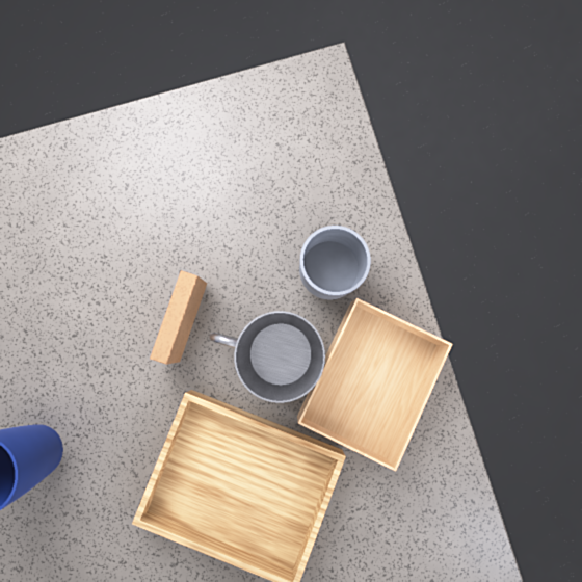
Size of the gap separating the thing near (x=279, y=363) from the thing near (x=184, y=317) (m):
0.033 m
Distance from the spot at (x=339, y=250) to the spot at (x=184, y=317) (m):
0.204 m
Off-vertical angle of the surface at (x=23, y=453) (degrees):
2°
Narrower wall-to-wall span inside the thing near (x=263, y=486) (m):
0.140 m
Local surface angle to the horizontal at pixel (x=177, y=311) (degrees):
1°
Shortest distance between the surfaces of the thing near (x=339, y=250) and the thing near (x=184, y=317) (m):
0.114 m
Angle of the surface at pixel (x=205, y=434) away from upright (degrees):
90°
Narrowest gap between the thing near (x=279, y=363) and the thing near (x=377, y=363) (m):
0.006 m
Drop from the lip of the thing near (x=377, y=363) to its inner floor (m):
0.048 m
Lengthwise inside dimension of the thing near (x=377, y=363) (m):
0.150 m
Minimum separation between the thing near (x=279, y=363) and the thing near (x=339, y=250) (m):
0.036 m
